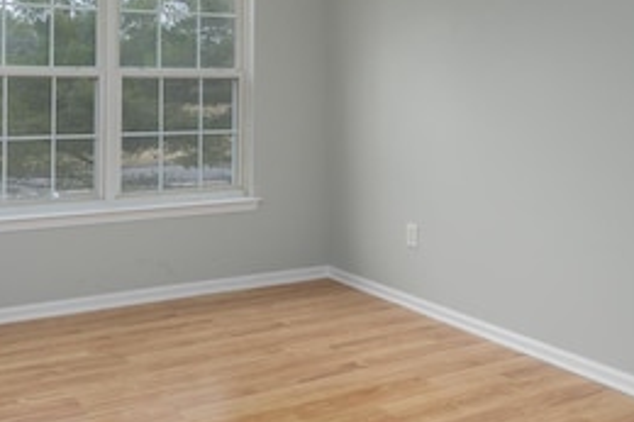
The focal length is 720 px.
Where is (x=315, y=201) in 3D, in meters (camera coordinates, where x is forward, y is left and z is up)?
(5.01, 0.04, 0.06)

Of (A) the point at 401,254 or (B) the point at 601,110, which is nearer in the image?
(B) the point at 601,110

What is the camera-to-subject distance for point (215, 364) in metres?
3.35

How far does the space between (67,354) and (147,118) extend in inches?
63.7

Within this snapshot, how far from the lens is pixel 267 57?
4.71 meters

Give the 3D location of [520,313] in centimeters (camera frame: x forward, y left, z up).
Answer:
(379, -96, -51)

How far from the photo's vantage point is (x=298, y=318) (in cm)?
413

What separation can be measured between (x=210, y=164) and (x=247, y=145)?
278 millimetres

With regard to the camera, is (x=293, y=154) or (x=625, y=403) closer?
(x=625, y=403)

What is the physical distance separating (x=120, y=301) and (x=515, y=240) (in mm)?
2208

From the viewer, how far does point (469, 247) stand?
13.3 ft

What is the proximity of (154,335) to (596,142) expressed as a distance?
2.27m

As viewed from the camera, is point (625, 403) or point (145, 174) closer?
point (625, 403)

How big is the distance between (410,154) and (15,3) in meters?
2.42

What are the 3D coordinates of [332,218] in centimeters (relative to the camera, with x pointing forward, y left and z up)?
(505, -7, -5)

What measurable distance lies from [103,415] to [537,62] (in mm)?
2544

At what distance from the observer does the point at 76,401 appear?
9.33ft

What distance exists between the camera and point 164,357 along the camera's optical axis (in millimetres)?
3399

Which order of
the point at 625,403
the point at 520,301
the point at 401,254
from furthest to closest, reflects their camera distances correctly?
1. the point at 401,254
2. the point at 520,301
3. the point at 625,403

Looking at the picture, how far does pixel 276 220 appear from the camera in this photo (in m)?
4.84

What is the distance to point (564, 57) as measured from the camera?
11.5 ft

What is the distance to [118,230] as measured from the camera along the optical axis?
417 centimetres

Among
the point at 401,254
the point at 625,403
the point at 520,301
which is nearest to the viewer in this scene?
the point at 625,403
